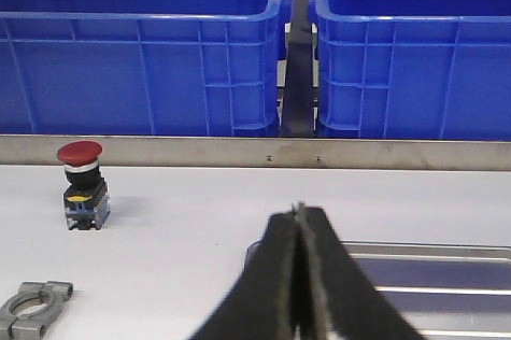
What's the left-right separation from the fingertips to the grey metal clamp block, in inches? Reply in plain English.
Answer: Close to 7.1 in to the left.
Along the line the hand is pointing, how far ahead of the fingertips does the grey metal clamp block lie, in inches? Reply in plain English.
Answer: Still 7.4 in.
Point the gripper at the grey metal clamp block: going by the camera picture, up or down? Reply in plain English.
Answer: It has to go down to point at the grey metal clamp block.
